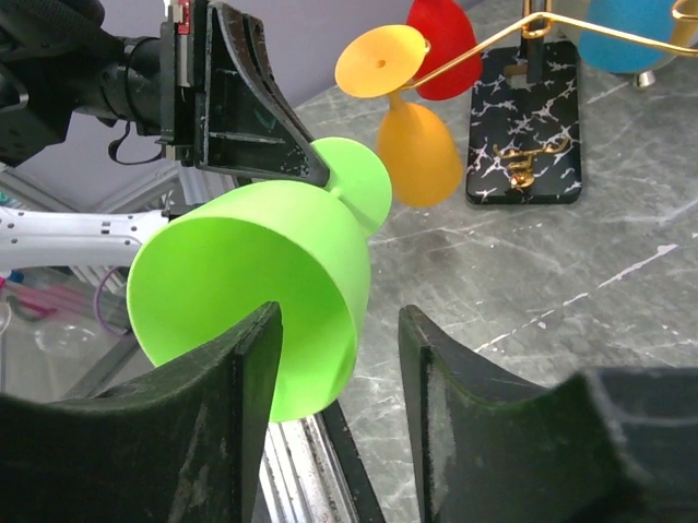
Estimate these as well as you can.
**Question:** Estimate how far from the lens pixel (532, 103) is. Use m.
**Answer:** 0.583 m, roughly.

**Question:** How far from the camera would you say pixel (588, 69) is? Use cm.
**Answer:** I'd say 60.0 cm.

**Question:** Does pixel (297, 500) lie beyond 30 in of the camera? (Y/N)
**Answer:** N.

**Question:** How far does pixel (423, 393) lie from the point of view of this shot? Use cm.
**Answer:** 9.8 cm.

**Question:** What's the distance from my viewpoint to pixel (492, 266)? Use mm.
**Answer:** Somewhere near 531 mm.

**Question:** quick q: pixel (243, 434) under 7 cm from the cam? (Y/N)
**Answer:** N.

